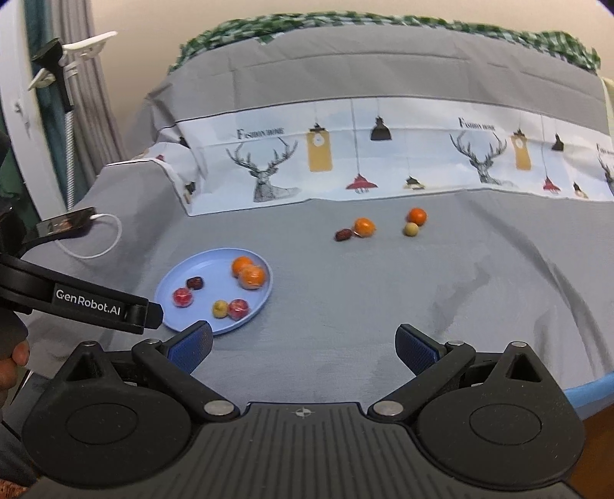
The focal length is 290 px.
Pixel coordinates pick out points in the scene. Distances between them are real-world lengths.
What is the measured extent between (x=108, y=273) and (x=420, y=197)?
681mm

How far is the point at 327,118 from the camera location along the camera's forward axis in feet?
2.311

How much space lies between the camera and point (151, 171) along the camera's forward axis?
57.8cm

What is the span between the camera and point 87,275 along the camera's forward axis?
0.367 meters

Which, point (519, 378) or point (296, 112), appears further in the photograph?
point (296, 112)

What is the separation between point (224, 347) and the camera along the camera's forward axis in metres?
0.377

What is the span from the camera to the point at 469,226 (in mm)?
526

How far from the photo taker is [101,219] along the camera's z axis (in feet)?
1.388

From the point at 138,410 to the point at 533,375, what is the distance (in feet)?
0.357

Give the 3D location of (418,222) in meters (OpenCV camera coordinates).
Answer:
(0.228, -0.071, 0.545)

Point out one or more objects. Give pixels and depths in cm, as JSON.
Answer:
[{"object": "blue plate", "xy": [172, 284], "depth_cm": 47.3}, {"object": "phone", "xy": [65, 222], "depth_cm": 38.2}, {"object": "small yellowish fruit", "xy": [410, 229], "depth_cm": 52.9}, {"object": "date", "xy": [343, 234], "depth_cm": 54.8}]

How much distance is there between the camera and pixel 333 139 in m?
0.723

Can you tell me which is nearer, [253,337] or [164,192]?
[253,337]

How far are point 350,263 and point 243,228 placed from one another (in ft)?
0.861

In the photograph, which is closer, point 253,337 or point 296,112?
point 253,337

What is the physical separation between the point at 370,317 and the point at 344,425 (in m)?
0.354

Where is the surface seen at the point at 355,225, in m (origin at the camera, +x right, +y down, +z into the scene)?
(0.098, -0.061, 0.552)

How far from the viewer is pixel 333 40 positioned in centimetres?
61.7
